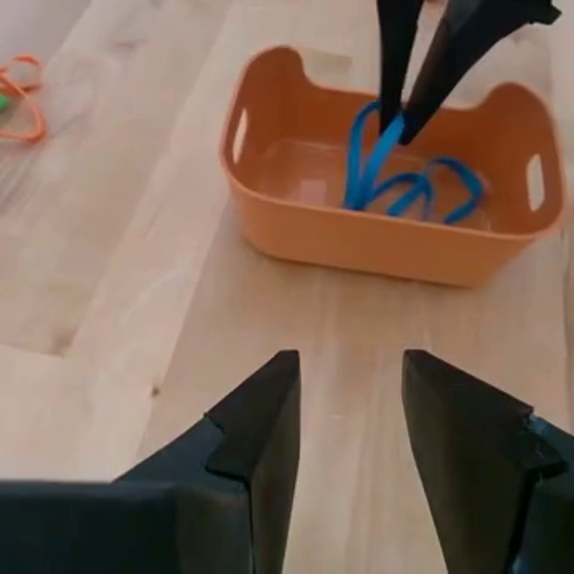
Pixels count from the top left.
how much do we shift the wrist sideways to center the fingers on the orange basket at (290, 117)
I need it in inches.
left 0.7 in

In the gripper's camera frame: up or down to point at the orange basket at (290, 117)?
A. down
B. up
B

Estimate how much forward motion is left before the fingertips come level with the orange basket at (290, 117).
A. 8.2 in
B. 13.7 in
A

